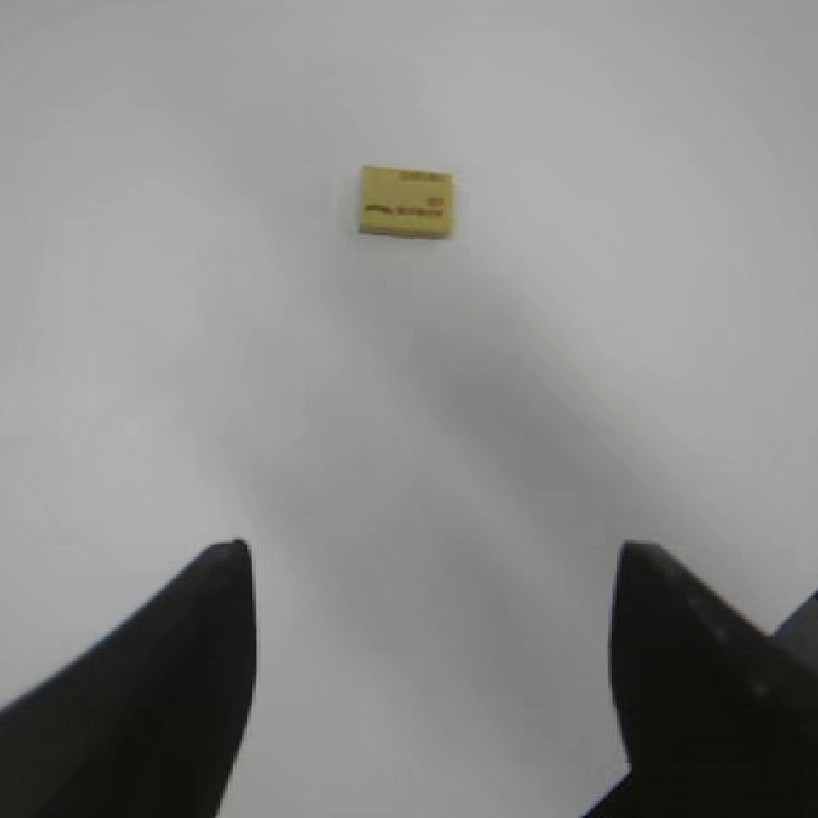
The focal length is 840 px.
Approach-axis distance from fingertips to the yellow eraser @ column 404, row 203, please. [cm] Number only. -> 19.2
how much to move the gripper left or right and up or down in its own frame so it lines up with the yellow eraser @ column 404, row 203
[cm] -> left 0.7, then up 2.9
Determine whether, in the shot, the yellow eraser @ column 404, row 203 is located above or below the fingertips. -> above
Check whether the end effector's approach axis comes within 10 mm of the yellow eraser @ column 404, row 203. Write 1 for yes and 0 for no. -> 0
